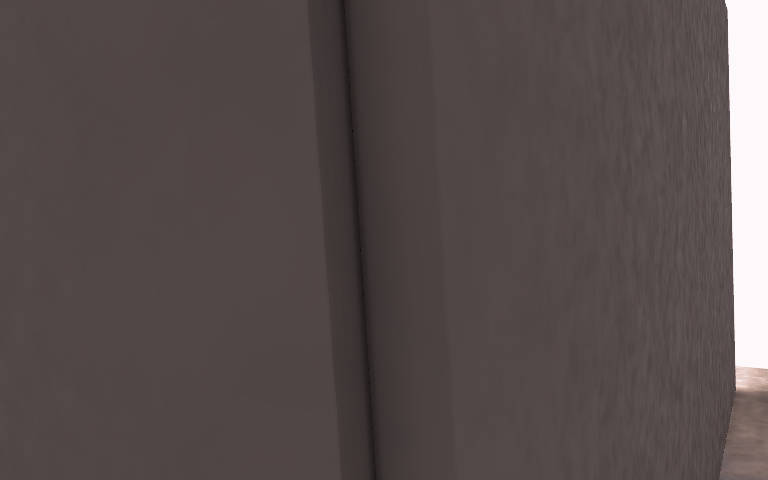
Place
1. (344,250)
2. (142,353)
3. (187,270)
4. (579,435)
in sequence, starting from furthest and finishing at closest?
(579,435)
(142,353)
(187,270)
(344,250)

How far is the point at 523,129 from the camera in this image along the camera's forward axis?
0.519 meters

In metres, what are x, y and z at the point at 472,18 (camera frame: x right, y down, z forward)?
(0.065, -0.164, 0.435)

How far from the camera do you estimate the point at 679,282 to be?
4.330 ft

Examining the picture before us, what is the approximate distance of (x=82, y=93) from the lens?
54.0 centimetres

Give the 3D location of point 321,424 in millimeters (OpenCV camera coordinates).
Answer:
(-44, 130, 415)

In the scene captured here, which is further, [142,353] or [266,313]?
[142,353]

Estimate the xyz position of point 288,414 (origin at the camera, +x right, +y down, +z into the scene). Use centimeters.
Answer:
(-7.0, 12.8, 43.2)

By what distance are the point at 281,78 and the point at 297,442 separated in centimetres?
26.0

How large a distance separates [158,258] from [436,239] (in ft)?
0.823

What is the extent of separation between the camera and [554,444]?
57.8cm

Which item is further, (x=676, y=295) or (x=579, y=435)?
(x=676, y=295)

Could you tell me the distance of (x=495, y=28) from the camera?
47.0 centimetres

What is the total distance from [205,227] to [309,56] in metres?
0.162

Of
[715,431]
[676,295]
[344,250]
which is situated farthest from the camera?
[715,431]

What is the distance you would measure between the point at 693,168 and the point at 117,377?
1.515 meters

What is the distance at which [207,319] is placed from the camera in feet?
1.550

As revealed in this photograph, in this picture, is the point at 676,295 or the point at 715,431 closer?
the point at 676,295

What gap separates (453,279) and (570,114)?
325 mm

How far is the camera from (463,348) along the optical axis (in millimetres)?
415

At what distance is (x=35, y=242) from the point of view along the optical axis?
2.014 ft

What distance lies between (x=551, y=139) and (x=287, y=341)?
33.2cm

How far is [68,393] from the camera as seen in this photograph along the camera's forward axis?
1.987ft
